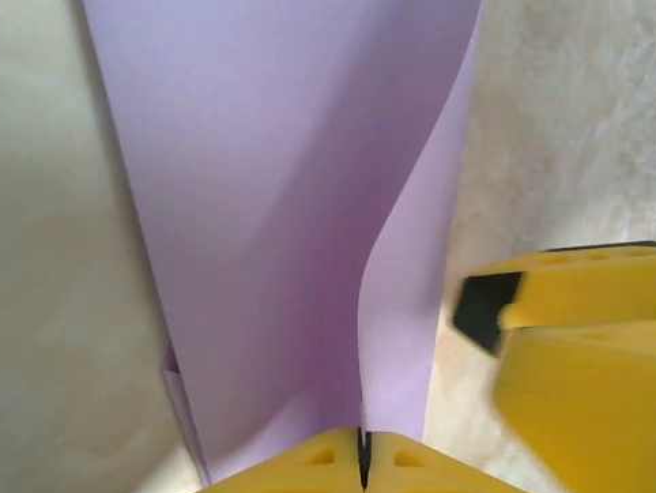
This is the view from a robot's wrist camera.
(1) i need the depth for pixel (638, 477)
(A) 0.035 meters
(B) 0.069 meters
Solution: (B) 0.069 meters
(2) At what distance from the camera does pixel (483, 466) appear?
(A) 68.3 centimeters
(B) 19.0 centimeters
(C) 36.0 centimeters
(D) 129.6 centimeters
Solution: (B) 19.0 centimeters
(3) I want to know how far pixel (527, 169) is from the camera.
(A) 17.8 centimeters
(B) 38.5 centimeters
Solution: (A) 17.8 centimeters
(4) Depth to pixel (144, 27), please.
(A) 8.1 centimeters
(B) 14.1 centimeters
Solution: (A) 8.1 centimeters
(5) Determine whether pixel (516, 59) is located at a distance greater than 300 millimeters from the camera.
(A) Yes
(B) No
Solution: (B) No
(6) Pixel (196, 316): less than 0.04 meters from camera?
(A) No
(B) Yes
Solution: (A) No
